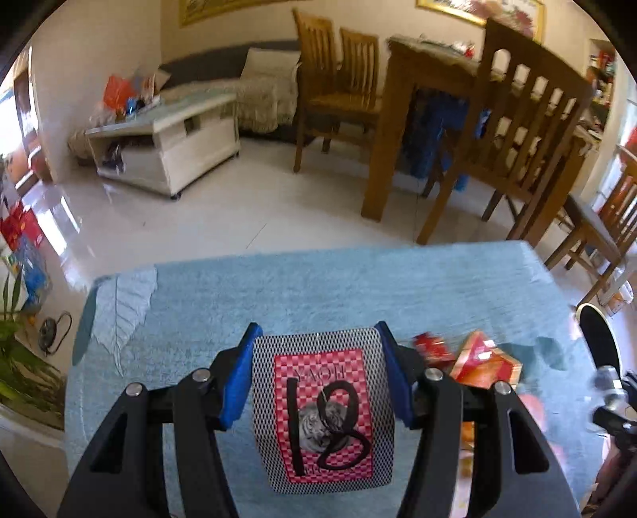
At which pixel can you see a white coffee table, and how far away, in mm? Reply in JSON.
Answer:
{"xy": [167, 148], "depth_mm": 936}

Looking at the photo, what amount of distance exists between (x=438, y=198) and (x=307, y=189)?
640 millimetres

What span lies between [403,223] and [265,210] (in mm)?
626

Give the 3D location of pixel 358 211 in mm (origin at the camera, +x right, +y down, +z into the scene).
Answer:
(180, -246, 1092)

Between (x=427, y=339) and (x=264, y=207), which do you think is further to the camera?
(x=264, y=207)

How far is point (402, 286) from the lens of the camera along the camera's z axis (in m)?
0.232

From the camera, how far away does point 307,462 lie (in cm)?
7.9

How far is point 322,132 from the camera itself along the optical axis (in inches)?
43.60

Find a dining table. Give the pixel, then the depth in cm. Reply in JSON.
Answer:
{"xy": [418, 80], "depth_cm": 57.2}

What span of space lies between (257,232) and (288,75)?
1.110 meters

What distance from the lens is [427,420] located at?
0.062m

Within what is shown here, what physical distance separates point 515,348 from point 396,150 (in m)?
0.792

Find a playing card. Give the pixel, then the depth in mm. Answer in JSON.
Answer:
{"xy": [323, 414], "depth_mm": 88}

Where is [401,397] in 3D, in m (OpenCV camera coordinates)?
(0.030, 0.048, 0.076)

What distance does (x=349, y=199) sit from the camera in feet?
3.772

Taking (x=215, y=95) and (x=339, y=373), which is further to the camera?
(x=215, y=95)

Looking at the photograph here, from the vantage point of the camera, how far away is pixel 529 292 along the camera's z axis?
239 mm

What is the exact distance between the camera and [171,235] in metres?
0.931

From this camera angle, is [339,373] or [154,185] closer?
[339,373]

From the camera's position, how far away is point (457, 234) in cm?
104.5

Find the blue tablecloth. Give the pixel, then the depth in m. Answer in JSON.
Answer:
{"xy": [319, 287], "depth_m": 0.221}
